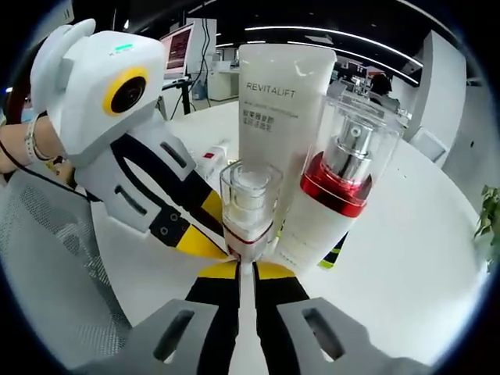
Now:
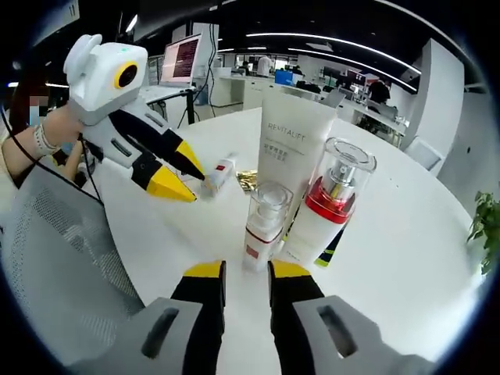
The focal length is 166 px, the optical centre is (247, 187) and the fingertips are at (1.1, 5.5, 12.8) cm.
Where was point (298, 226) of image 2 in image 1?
[292, 220]
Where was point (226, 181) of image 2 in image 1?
[215, 170]
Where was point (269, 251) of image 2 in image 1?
[254, 254]
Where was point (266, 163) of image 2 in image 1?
[246, 136]
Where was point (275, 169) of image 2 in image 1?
[258, 142]
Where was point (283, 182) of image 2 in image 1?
[270, 158]
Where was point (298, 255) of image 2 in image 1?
[294, 258]
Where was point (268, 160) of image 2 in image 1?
[249, 131]
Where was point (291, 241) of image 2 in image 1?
[285, 240]
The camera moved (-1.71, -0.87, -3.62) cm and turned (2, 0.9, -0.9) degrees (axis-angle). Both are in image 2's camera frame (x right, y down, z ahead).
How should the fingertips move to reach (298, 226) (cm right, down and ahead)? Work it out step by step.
In image 1: (292, 220)
Lens distortion: small
With the camera's turn undone = (292, 220) rotated by (-2, -0.9, 0.9) degrees = (289, 227)
Disparity in x = 289 - 298 = -9 px, too small to triangulate
Depth ≈ 13.4 cm
Right of the camera ≈ 4.3 cm
Down from the camera ≈ 3.3 cm
Offset = (right, down, depth) - fingertips = (4.3, 3.3, 13.4) - (1.1, 5.5, 12.8) = (3.2, -2.2, 0.6) cm
Between the fingers? no
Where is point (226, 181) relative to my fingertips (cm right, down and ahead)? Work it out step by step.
In image 1: (215, 170)
Lens distortion: small
With the camera's turn undone = (215, 170) rotated by (-2, -0.9, 0.9) degrees = (213, 175)
Disparity in x = 213 - 226 = -13 px
Pixels from centre = 213 - 247 = -34 px
Depth = (focal length × move right - pixels from centre × move ahead) / disparity = (166 × (-1.71) - (-34) × (-3.62)) / (-13) = (-283.86 - 123.08) / (-13) = -406.94 / (-13) = 31.3 cm
Right of the camera = (x - centre x) × depth / focal length = (226 - 247) × 31.3 / 166 = -4.0 cm
Down from the camera = (y - centre y) × depth / focal length = (181 - 187) × 31.3 / 166 = -1.1 cm
Offset = (right, down, depth) - fingertips = (-4.0, -1.1, 31.3) - (1.1, 5.5, 12.8) = (-5.1, -6.6, 18.5) cm
Between the fingers? no
